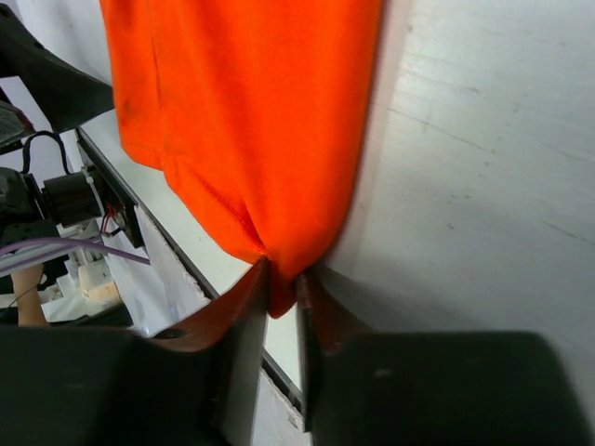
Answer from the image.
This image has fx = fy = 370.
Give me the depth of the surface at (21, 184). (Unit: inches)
16 in

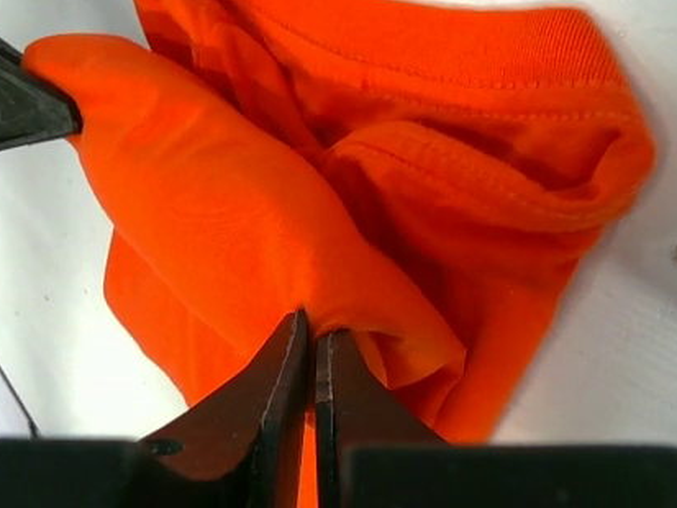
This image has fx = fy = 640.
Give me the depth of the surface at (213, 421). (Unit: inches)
3 in

